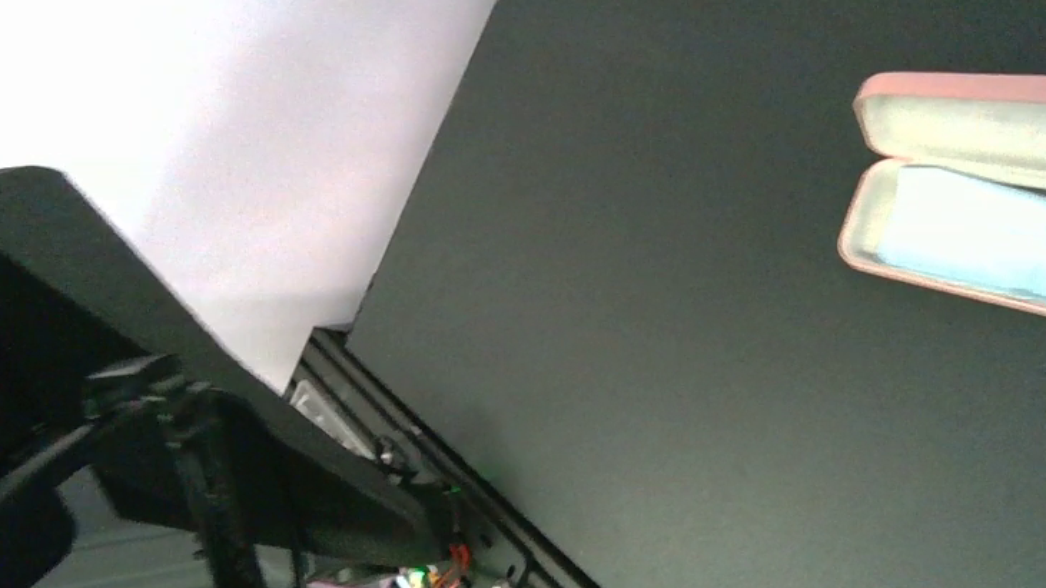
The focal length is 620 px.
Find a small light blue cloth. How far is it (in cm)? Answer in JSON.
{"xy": [976, 233], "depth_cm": 33.8}
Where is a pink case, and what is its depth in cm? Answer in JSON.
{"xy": [1032, 130], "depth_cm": 29.4}
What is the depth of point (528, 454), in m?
0.509
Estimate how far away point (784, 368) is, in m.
0.397
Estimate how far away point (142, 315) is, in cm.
9.7
